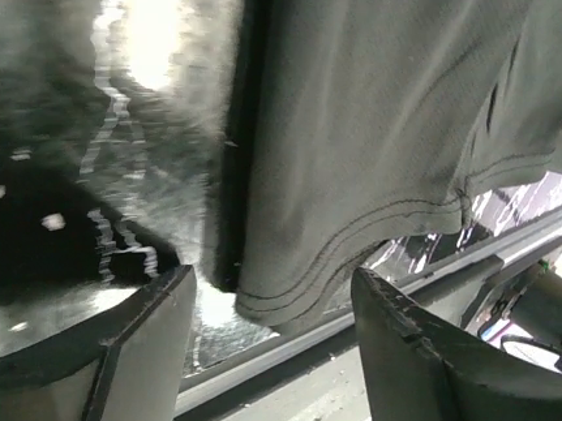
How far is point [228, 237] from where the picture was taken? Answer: 15.6 cm, roughly.
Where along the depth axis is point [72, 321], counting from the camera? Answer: 13.1 cm.
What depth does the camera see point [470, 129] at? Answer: I'd say 19.5 cm.
